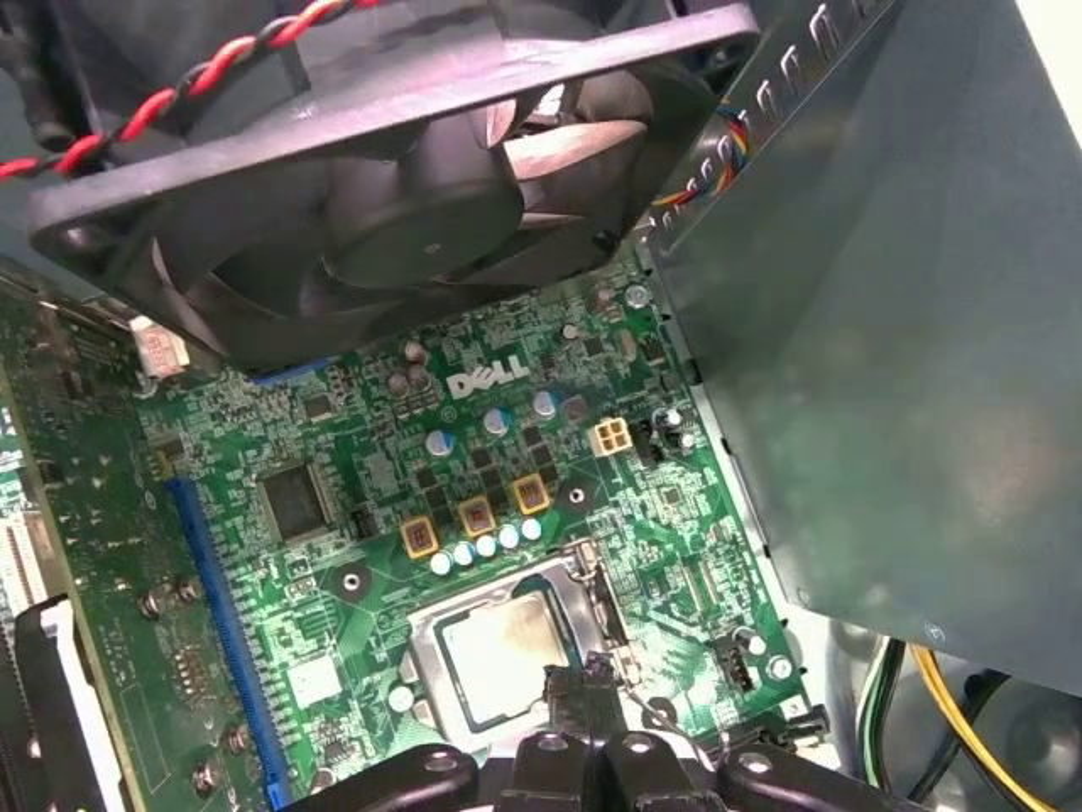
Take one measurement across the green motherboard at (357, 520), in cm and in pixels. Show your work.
True size ≈ 18.1 cm
Opposite edges: (69, 565), (717, 466)
Apparent size = √((717 - 69)² + (565 - 466)²) = 656 px
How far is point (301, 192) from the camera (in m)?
0.104
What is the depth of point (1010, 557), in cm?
12.9
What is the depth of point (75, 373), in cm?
15.9
